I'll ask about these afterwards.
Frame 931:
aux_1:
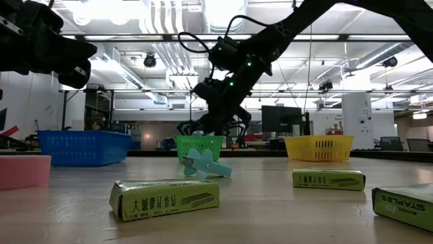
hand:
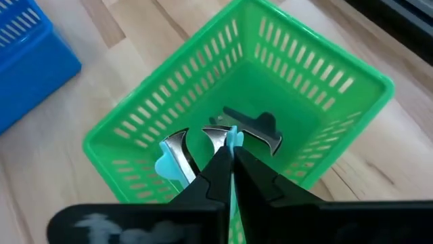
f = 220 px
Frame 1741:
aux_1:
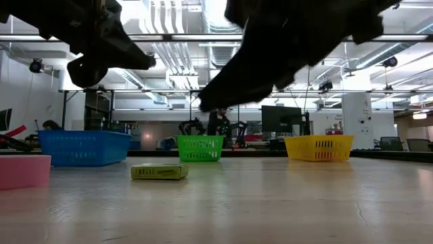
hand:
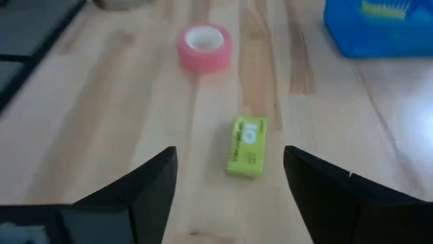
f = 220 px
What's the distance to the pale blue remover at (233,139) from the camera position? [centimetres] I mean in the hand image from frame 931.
12.4

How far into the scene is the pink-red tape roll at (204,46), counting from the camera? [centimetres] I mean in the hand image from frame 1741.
25.5

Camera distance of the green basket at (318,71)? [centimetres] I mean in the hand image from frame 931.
14.7

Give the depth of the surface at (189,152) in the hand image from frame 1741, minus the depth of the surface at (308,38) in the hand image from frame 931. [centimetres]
5.7

